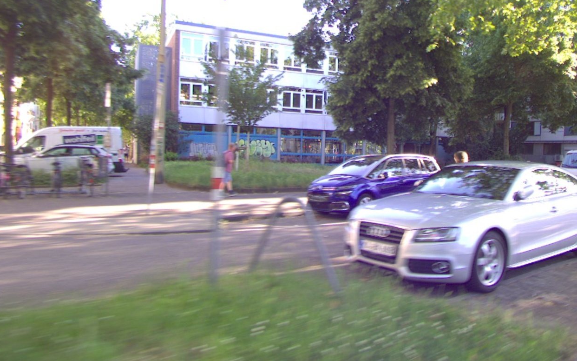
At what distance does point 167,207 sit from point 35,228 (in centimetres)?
352

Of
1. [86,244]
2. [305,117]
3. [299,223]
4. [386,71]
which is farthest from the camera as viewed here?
[305,117]

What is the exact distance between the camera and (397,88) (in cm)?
1973

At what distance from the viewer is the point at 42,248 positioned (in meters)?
7.20

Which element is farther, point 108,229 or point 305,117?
point 305,117

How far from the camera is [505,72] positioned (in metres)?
28.1

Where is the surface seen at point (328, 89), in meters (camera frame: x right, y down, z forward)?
(1.82, -3.96, 20.63)

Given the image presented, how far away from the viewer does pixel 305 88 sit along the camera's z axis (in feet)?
142

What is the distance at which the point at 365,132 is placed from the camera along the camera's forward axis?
25641 mm

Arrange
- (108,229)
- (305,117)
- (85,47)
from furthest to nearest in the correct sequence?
(305,117) > (85,47) > (108,229)

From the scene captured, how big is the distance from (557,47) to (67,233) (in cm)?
3203

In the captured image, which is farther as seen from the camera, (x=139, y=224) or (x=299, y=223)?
(x=299, y=223)

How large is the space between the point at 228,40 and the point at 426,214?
2.60 metres

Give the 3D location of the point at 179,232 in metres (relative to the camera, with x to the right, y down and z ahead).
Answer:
(-2.00, 0.92, 8.78)

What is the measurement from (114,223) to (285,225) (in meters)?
3.45

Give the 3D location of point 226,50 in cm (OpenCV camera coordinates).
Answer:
(-57, -116, 425)

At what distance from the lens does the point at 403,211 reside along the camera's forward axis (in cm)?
498

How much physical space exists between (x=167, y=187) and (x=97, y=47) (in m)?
6.45

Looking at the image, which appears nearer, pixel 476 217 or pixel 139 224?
pixel 476 217

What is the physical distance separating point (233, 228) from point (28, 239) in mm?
3469

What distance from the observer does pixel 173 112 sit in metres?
38.8

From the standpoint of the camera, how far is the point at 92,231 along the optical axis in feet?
28.3

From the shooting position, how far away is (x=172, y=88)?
131 ft
